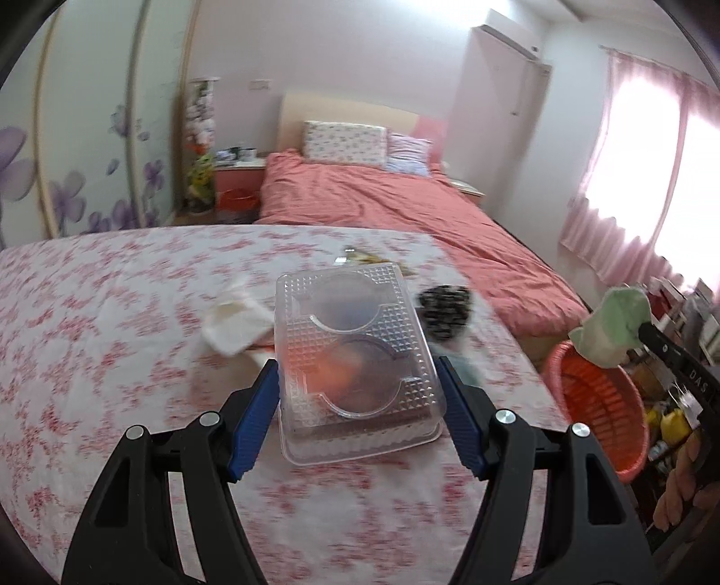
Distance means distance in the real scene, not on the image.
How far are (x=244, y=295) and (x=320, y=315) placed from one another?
15.1 centimetres

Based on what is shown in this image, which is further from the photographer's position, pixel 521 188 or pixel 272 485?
pixel 521 188

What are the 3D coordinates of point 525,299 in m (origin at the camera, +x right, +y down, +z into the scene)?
(0.630, 0.023, 0.919)

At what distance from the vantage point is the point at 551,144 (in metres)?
2.120

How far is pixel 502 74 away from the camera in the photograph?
1947 millimetres

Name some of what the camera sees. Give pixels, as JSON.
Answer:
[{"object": "floral bedspread", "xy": [113, 338]}, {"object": "clear plastic tray", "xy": [356, 356]}]

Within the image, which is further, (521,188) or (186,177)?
(521,188)

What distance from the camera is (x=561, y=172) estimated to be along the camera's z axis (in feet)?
6.847

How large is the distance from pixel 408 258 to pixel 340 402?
0.387 m

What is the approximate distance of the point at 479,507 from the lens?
0.167 metres

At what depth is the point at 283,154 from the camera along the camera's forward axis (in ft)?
6.127

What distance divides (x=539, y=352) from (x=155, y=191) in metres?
2.547

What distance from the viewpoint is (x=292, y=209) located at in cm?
119.6

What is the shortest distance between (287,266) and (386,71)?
2403 millimetres

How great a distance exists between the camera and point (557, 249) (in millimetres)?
2275

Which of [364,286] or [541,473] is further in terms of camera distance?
[541,473]

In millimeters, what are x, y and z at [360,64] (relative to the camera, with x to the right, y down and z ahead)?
(9, -1936, 1749)

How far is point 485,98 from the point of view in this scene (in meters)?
2.121
